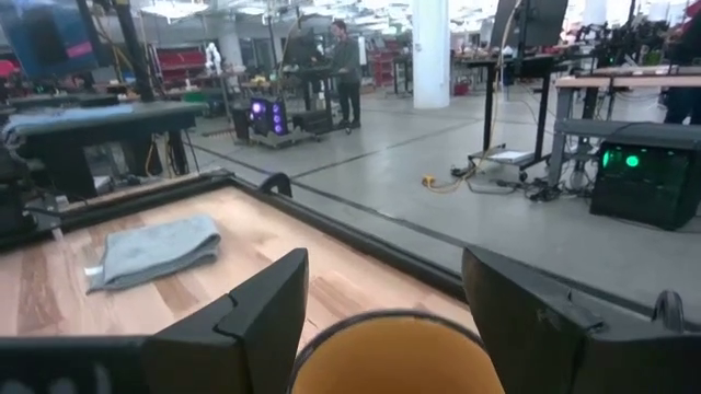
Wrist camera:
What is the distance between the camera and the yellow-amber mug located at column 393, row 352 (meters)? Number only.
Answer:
0.22
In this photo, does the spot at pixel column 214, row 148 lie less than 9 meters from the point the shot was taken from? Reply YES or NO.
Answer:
YES
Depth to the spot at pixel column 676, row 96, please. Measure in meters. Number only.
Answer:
2.63
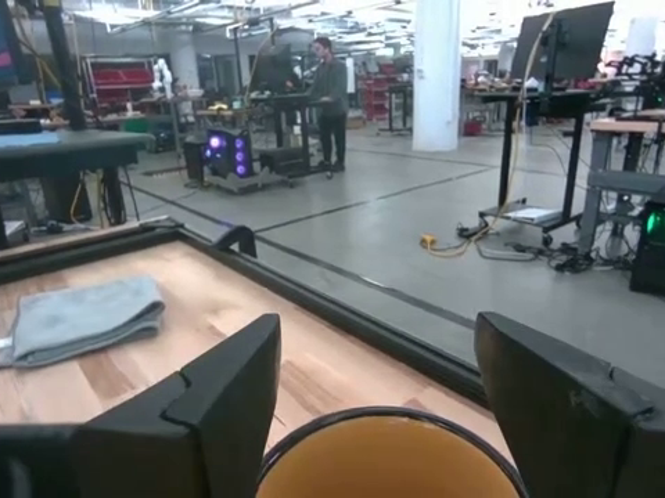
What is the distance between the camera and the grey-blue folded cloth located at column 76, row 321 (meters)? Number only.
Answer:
0.48
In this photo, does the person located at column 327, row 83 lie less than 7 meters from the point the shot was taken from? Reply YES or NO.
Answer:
YES
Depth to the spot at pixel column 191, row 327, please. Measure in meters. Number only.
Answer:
0.50
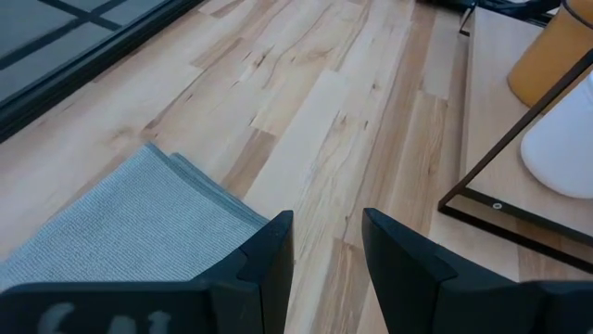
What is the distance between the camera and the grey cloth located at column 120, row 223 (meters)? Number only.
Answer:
0.23
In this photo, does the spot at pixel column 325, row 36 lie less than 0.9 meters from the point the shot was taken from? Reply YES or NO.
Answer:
YES
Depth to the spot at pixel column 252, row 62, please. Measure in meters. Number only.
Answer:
0.40
